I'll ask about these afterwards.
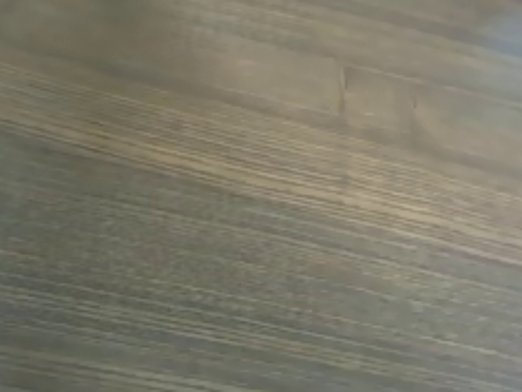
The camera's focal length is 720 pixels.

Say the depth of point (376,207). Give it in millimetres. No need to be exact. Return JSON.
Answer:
{"answer_mm": 315}
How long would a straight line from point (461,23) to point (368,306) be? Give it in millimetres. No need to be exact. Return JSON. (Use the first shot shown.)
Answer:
{"answer_mm": 219}
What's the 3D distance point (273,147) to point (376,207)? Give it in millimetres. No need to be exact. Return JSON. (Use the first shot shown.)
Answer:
{"answer_mm": 51}
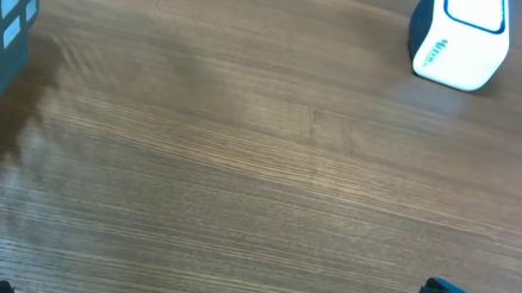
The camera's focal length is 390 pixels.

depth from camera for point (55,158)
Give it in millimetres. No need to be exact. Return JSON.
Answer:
{"answer_mm": 253}
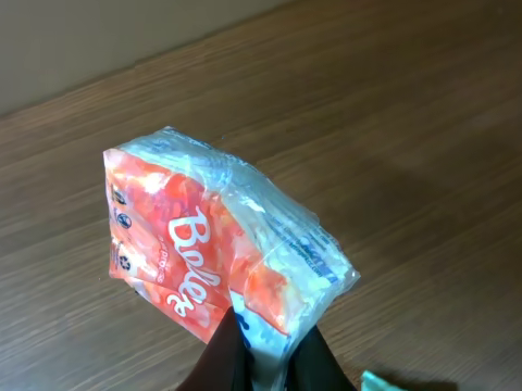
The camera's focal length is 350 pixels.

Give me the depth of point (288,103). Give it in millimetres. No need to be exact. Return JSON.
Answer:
{"answer_mm": 308}
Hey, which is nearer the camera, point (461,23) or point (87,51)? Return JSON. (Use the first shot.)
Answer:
{"answer": "point (87,51)"}
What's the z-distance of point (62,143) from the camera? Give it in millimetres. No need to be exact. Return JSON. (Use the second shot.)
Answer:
{"answer_mm": 264}
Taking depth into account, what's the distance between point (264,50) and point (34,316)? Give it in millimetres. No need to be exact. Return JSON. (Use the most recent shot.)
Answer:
{"answer_mm": 280}
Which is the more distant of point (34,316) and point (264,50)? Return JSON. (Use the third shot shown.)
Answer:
{"answer": "point (264,50)"}
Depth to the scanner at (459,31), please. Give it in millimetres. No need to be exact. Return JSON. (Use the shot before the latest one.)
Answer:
{"answer_mm": 447}
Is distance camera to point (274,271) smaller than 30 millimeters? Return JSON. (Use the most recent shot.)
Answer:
{"answer": false}
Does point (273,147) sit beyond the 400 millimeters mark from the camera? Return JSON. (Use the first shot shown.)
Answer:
{"answer": false}
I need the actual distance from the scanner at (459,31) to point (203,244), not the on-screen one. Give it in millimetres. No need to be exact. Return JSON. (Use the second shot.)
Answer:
{"answer_mm": 373}
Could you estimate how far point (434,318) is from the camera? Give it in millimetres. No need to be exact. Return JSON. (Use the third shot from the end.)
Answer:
{"answer_mm": 287}
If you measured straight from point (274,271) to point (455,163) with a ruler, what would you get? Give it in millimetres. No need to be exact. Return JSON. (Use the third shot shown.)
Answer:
{"answer_mm": 276}
